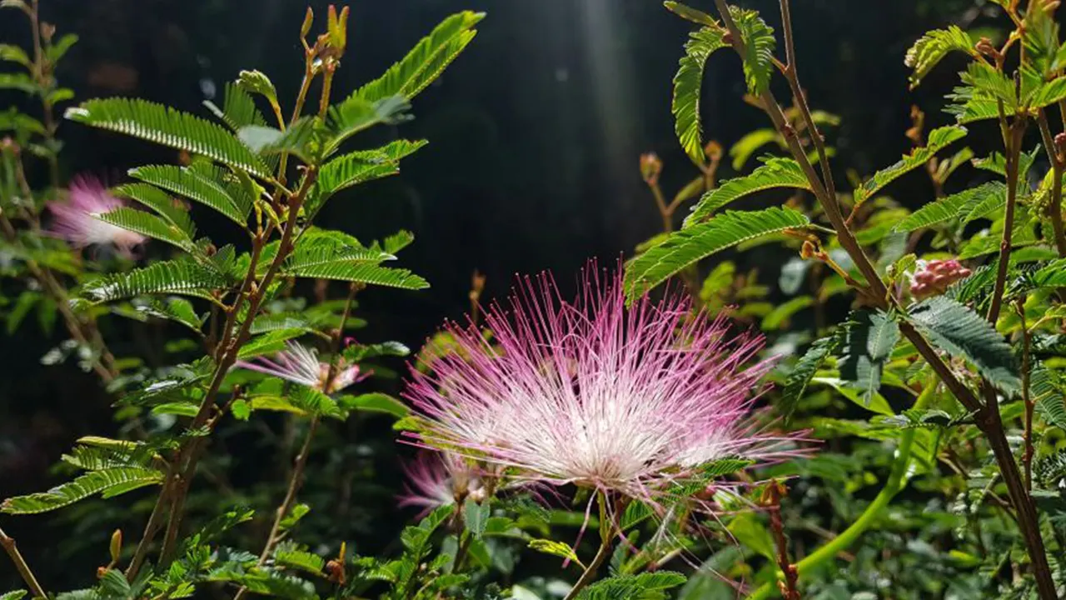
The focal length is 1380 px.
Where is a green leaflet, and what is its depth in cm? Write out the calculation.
Location: (168, 130)
Endpoints: (68, 109), (269, 169)
Apparent size = √((269 − 68)² + (169 − 109)²) = 210 px
True size ≈ 3.0 cm
Depth = focal length × true size / apparent size = 1380 × 3.0 / 210 = 19.7 cm
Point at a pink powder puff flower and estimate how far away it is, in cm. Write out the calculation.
Location: (600, 391)
Endpoints: (410, 382), (794, 436)
Apparent size = √((794 − 410)² + (436 − 382)²) = 388 px
True size ≈ 6.9 cm
Depth = focal length × true size / apparent size = 1380 × 6.9 / 388 = 24.5 cm
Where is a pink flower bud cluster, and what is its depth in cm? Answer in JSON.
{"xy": [936, 277], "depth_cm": 21.5}
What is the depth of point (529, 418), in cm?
24.6
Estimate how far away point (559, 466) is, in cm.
24.2
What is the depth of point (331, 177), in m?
0.210
